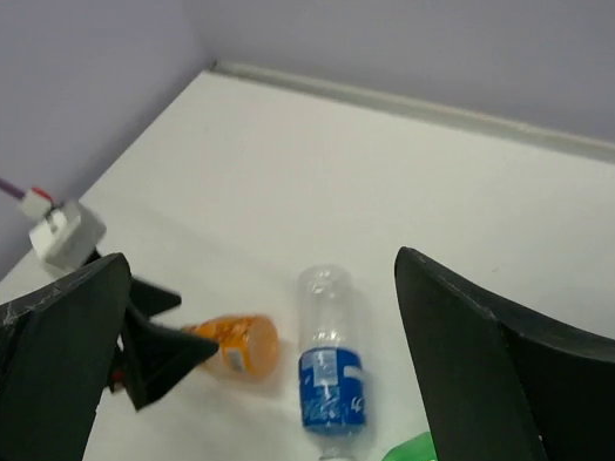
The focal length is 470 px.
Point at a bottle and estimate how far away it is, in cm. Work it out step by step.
Pixel: (331, 390)
Endpoints: (300, 373), (362, 370)
Apparent size = sqrt((362 - 300)^2 + (373 - 370)^2) = 62 px
Real size: about 5.8 cm
Distance = focal length * real size / apparent size = 470 * 5.8 / 62 = 44.0 cm
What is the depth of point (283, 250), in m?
0.591
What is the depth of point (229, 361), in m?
0.473
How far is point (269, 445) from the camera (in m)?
0.460
